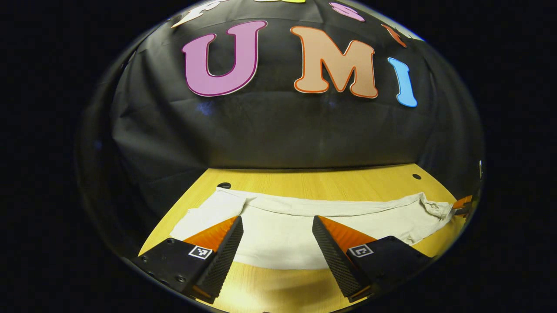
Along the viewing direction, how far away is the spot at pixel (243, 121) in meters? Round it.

0.25 m or so.

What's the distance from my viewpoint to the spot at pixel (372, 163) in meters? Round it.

Its depth is about 0.30 m.

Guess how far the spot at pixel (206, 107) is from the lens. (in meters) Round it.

Estimated at 0.23 m.

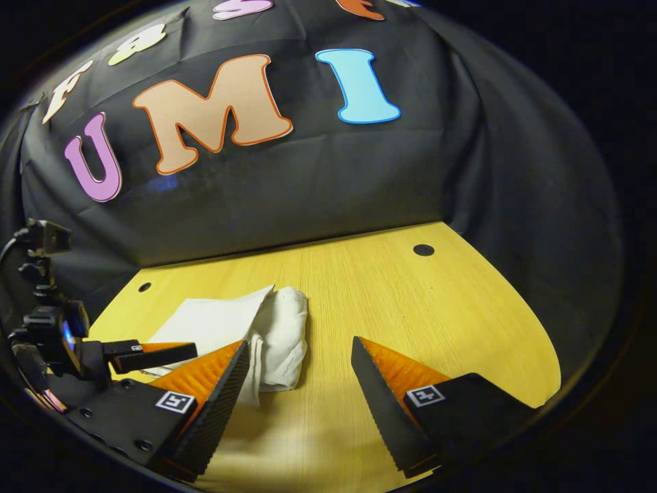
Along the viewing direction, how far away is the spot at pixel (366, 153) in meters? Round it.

0.52 m or so.

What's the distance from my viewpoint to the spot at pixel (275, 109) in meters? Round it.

Its depth is about 0.42 m.

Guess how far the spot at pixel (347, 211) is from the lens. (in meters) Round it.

Estimated at 0.61 m.

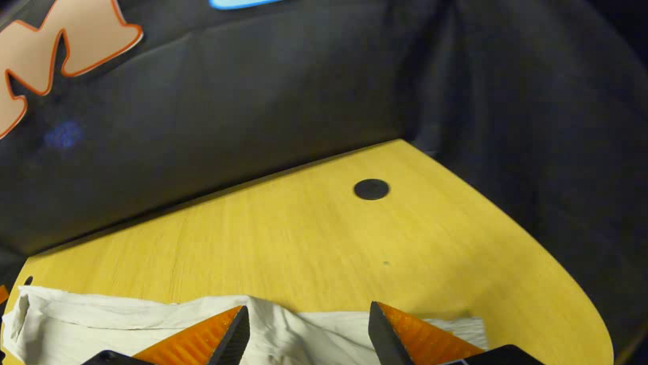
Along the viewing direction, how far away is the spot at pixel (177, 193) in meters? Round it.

0.45 m or so.

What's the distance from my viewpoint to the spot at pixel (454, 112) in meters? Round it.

Its depth is about 0.57 m.

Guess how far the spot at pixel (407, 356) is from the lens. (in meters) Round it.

Estimated at 0.08 m.

